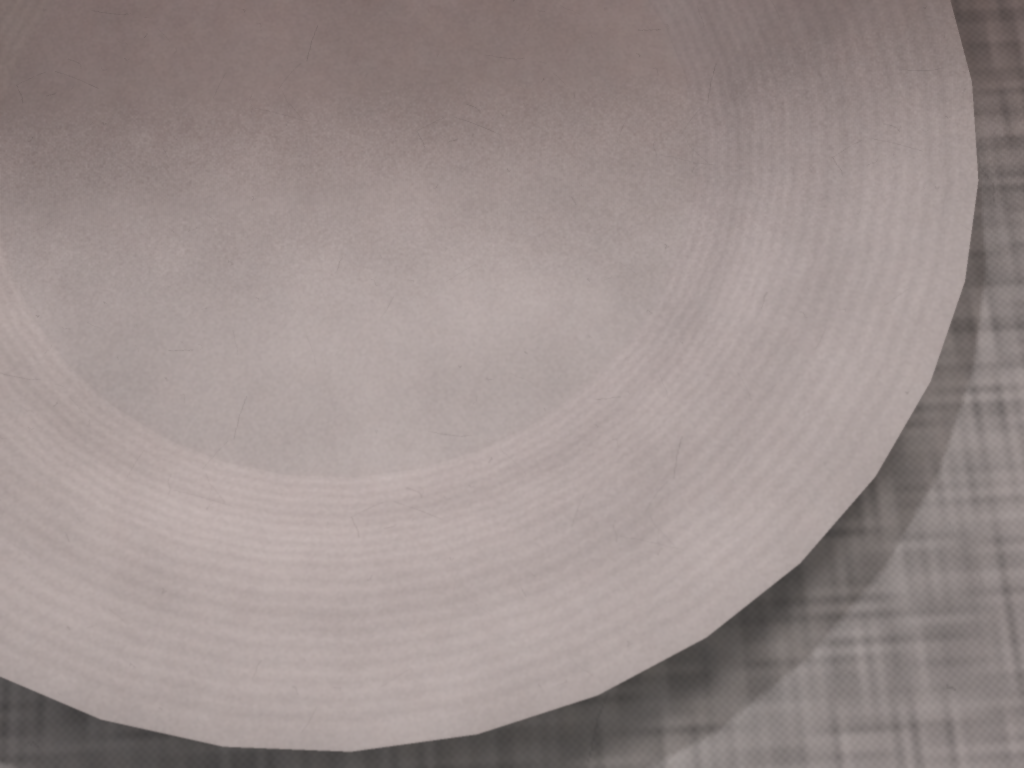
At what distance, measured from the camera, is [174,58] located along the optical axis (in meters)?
0.31

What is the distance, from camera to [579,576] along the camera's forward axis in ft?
0.88

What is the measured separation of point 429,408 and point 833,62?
95 mm

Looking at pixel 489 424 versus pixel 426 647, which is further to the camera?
pixel 489 424

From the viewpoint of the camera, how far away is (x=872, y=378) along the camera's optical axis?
10.90 inches

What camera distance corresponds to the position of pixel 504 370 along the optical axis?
0.29m

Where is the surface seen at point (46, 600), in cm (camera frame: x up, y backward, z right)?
(-3.4, -26.5, -7.3)

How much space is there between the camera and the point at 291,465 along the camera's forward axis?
0.929ft

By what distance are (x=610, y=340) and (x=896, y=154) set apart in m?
0.06

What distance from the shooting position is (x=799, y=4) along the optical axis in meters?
0.31

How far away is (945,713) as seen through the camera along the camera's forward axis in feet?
0.90

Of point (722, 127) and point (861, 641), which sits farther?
point (722, 127)

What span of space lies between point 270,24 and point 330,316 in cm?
6.0

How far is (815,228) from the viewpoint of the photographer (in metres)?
0.29

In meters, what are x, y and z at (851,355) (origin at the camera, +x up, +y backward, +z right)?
(0.005, -0.280, 0.056)

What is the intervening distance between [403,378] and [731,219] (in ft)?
0.21

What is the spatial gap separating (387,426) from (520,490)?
0.03 m

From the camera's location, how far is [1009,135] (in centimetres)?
31.0

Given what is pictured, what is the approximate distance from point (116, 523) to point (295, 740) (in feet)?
0.16

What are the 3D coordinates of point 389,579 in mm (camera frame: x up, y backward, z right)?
(-31, -269, -19)
